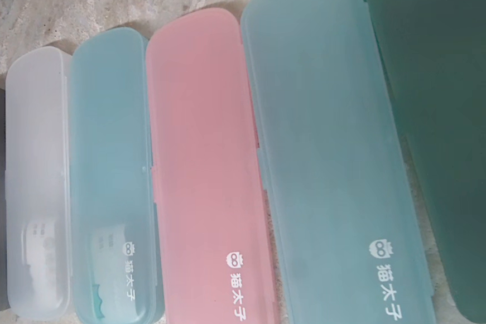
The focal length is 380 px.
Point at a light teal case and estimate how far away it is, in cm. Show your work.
Position in the image: (358, 290)
Endpoints: (264, 182), (401, 156)
Size in the image = sqrt((401 - 264)^2 + (182 - 156)^2) = 139 px
True size ≈ 7.7 cm
Depth = focal length * true size / size in the image = 380 * 7.7 / 139 = 21.1 cm
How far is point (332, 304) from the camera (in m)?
0.209
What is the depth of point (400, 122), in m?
0.203
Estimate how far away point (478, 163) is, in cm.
18.5
